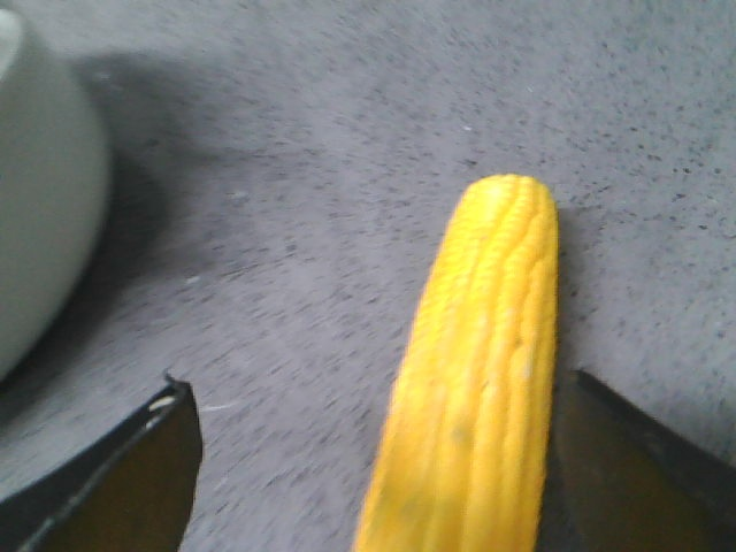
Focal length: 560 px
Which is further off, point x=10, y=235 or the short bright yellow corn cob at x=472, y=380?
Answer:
point x=10, y=235
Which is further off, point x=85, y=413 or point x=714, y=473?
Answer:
point x=85, y=413
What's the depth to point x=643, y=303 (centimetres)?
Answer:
22.5 cm
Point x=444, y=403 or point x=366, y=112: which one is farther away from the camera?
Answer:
point x=366, y=112
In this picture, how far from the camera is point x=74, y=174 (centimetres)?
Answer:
25.1 cm
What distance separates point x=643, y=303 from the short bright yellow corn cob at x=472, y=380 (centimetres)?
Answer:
9.5 cm
